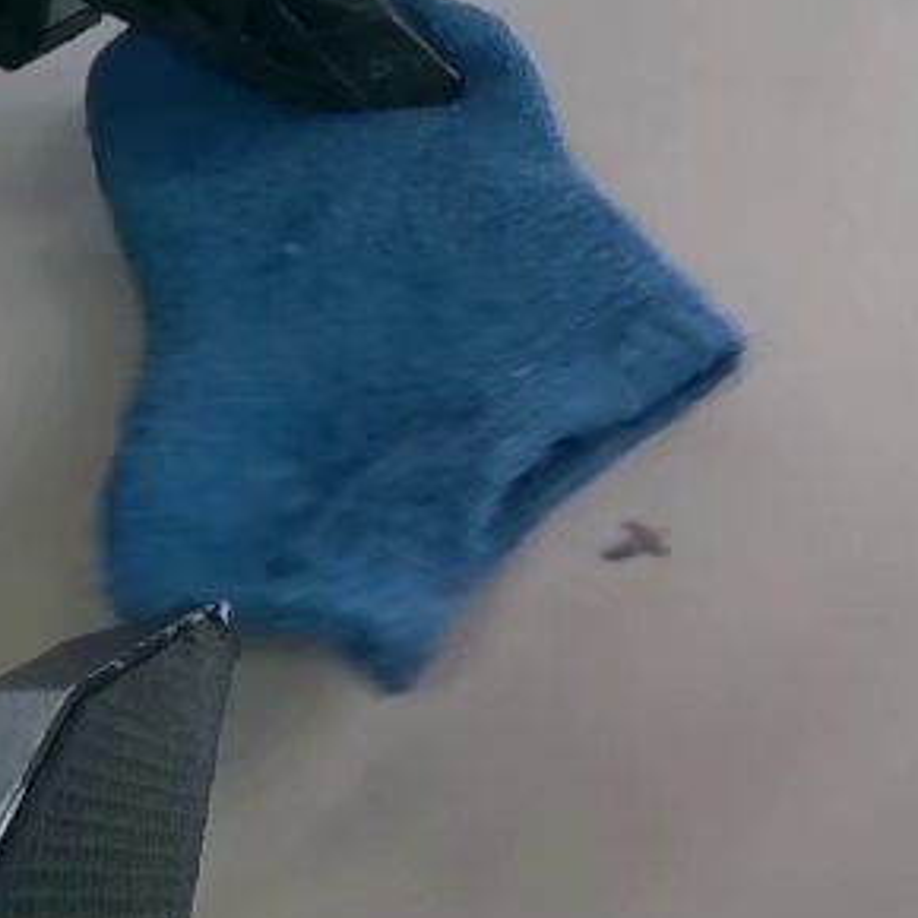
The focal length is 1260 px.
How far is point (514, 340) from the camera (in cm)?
19.0
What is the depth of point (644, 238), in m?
0.198
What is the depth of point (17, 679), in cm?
8.0
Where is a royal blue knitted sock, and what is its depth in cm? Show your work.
Position in the image: (413, 330)
Edge pixels: (147, 345), (733, 326)
Apparent span = √((733 - 147)² + (345 - 326)²) = 586 px
Real span ≈ 9.4 cm
Depth = focal length · real span / apparent span = 1260 · 9.4 / 586 = 20.2 cm
